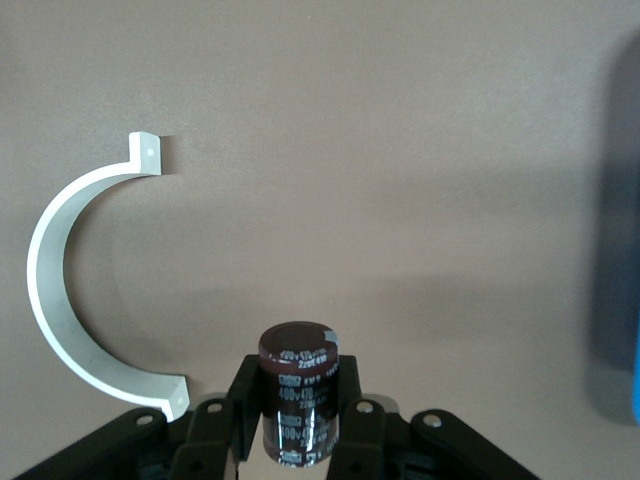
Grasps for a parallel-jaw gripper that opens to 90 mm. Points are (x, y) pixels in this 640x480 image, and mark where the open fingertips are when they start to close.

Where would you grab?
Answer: [[28, 246], [86, 248]]

